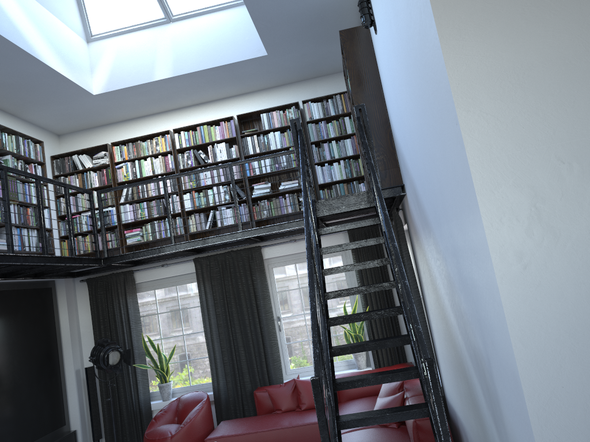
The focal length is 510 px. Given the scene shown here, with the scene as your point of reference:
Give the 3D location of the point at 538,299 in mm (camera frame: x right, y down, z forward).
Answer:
(950, 387, 1992)

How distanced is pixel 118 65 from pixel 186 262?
2.68 m

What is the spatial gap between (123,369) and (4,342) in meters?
1.59

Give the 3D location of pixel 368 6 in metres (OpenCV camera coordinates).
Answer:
(0.64, -1.69, 4.42)

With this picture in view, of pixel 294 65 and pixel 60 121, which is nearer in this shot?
pixel 294 65

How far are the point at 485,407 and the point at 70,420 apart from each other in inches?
227

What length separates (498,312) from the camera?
2.09 m

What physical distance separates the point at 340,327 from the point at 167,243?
260cm

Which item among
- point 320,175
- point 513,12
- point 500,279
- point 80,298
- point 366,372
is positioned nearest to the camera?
point 500,279

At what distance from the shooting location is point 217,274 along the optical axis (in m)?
6.80

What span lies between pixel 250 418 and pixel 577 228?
4918mm

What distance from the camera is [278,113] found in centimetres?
679

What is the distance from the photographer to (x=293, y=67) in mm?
6589

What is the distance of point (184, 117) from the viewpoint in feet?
23.8

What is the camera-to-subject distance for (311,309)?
3.00 m

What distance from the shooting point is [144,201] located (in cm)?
706

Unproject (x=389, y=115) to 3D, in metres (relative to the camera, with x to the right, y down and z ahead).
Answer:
(0.88, -0.79, 4.76)

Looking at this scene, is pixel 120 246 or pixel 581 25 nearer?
pixel 581 25

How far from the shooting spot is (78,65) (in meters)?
6.07

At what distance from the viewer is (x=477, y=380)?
288 cm

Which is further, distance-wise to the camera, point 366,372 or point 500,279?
point 366,372

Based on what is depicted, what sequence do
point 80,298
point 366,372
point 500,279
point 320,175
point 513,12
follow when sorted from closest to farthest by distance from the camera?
point 500,279, point 513,12, point 366,372, point 320,175, point 80,298

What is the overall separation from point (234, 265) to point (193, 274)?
0.69 meters
